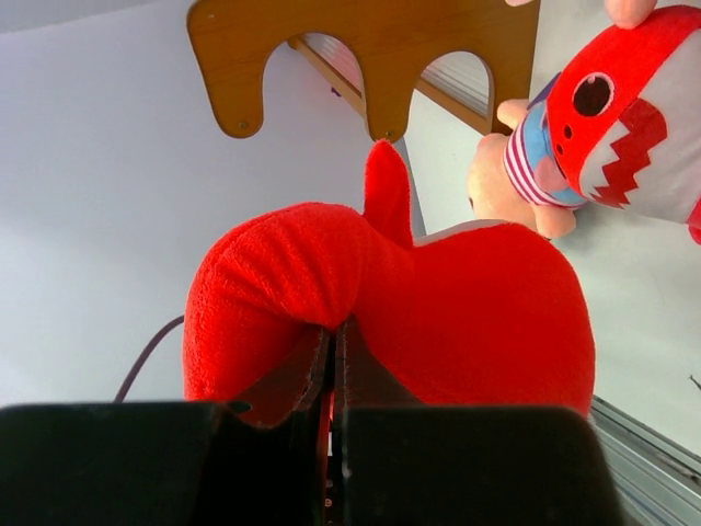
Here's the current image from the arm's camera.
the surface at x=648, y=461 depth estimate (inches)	16.5
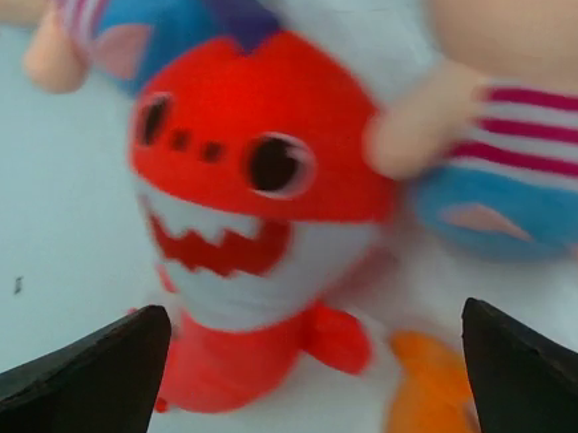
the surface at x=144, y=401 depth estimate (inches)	5.2
